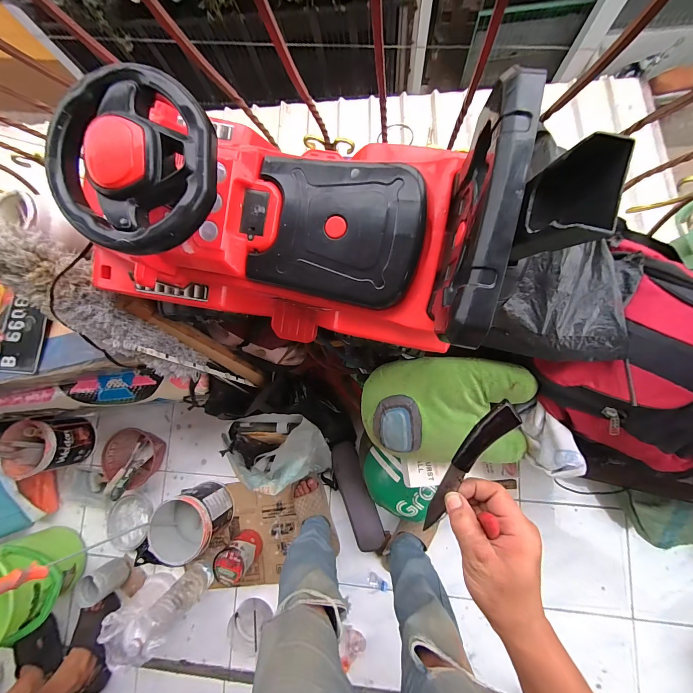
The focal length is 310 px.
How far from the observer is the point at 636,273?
455 millimetres

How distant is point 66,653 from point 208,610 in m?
0.471

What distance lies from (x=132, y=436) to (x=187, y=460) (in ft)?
0.712

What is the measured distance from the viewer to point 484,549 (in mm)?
254

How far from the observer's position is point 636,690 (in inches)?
36.14

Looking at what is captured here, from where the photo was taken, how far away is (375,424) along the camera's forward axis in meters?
0.581

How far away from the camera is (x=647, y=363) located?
47.6cm

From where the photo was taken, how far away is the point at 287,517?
105.4cm

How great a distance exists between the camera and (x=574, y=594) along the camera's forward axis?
3.100 feet

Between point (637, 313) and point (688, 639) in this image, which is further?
point (688, 639)

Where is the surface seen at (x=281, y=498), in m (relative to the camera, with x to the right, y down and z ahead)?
(-0.221, 0.521, 1.058)

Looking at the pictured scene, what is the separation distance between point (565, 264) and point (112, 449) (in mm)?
1390

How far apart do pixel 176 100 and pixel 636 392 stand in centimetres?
66.9

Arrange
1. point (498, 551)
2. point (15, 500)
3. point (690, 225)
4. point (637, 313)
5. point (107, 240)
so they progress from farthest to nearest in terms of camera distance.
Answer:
1. point (15, 500)
2. point (690, 225)
3. point (637, 313)
4. point (107, 240)
5. point (498, 551)

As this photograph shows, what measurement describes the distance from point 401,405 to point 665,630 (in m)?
1.201

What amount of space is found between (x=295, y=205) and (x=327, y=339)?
0.289 metres

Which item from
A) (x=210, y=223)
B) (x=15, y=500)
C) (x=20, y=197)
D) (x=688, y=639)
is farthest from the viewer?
(x=15, y=500)

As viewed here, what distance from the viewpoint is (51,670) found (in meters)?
1.038

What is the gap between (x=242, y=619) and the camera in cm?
105.1

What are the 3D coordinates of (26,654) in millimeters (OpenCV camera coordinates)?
(-1102, 1060, 1063)

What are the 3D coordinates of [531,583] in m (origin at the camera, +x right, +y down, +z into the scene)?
(0.146, 0.188, 0.245)

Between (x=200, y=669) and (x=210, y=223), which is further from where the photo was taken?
(x=200, y=669)

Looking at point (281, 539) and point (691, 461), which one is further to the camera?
point (281, 539)
